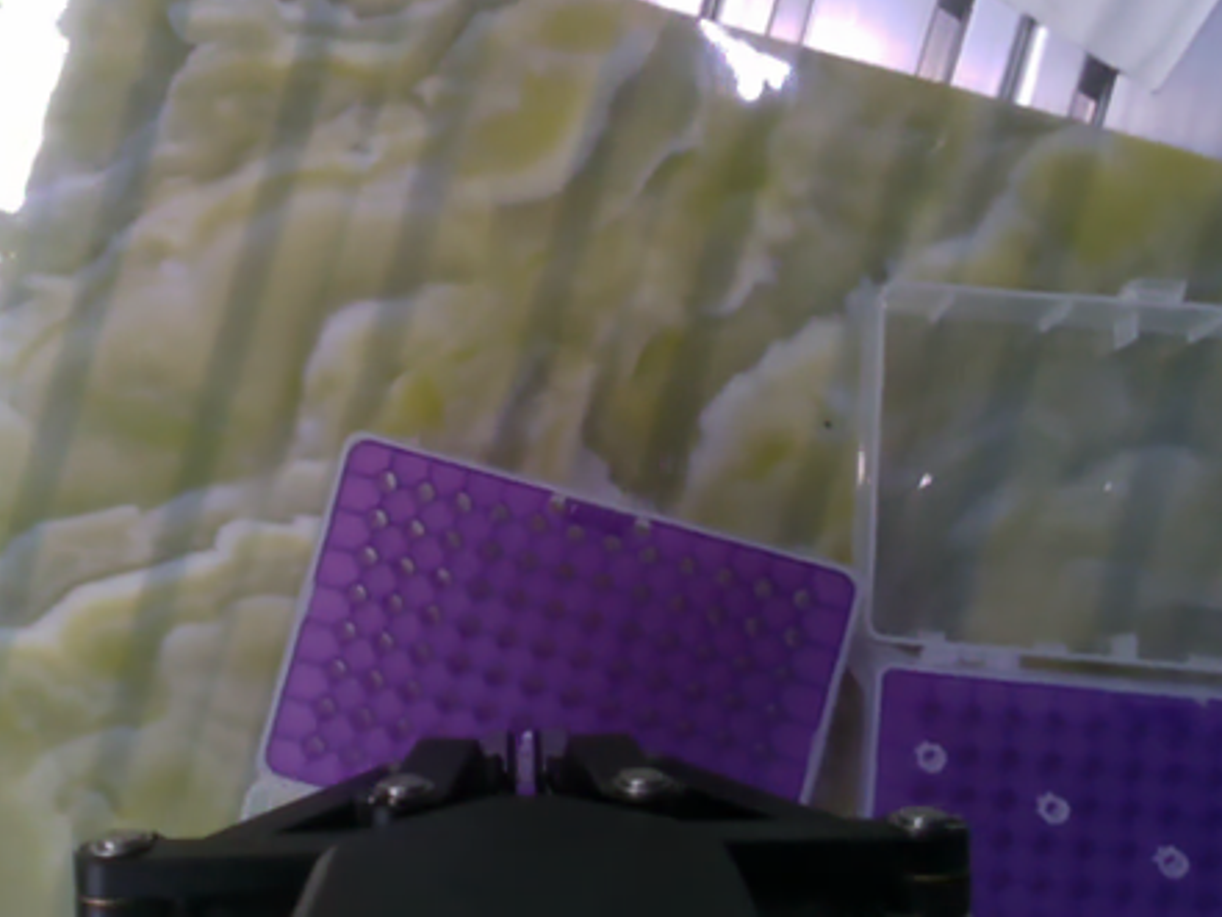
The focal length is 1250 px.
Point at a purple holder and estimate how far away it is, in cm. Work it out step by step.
Pixel: (522, 610)
Endpoints: (305, 602), (821, 743)
Span in the image = sqrt((821 - 305)^2 + (743 - 602)^2) = 535 px
True span: about 12.2 cm
Depth = focal length * true span / span in the image = 1250 * 12.2 / 535 = 28.5 cm
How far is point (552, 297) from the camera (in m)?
0.330
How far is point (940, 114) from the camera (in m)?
0.325
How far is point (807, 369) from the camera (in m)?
0.326
